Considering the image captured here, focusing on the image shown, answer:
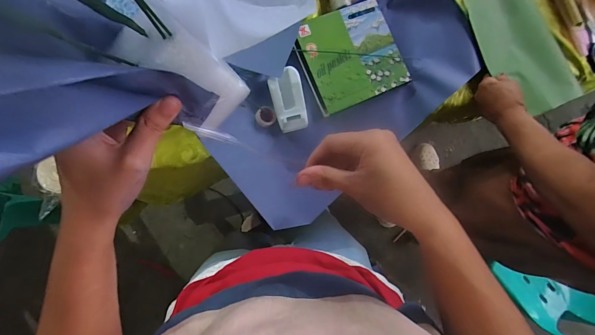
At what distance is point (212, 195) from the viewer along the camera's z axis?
123.1 centimetres

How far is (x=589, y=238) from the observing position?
1.321 feet

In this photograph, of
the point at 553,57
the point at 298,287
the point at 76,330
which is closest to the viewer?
the point at 76,330

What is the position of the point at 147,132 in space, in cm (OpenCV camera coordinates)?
(-10.5, -2.4, 21.5)

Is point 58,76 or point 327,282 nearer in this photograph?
point 58,76

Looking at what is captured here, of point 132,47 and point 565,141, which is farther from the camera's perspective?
point 565,141

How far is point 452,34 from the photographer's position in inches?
23.47

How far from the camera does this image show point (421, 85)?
0.592 metres

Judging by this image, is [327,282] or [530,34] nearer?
[327,282]

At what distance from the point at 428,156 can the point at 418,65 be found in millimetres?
823

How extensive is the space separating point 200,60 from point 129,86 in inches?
1.93

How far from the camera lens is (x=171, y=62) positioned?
19.9 centimetres

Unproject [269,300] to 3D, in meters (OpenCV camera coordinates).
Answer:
(-0.026, 0.122, 0.286)

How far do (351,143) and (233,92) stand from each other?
108 millimetres

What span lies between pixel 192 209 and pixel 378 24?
3.112 ft

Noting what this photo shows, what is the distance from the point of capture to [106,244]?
234mm

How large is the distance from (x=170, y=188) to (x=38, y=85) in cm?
48.4

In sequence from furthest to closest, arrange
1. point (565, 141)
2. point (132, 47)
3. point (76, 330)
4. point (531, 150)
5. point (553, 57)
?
point (553, 57)
point (565, 141)
point (531, 150)
point (76, 330)
point (132, 47)

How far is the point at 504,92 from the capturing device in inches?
21.66

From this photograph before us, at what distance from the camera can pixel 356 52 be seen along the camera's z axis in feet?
1.852

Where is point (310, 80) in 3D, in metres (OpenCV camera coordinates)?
(0.021, -0.151, 0.545)

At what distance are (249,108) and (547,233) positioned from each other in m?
0.518

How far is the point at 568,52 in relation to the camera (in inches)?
25.86
